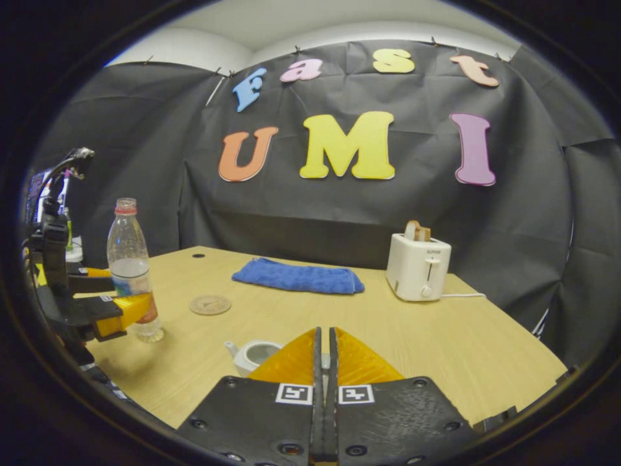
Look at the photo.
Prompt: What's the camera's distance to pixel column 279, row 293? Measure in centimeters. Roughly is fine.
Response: Around 50 centimeters

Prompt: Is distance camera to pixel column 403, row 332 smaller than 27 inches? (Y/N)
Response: Y

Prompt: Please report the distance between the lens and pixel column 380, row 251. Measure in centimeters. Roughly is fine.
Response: Around 75 centimeters

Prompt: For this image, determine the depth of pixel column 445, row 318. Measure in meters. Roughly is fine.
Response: Around 0.35 meters

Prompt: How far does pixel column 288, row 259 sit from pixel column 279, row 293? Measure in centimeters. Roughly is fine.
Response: Around 45 centimeters

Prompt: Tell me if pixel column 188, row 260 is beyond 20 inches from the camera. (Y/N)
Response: Y

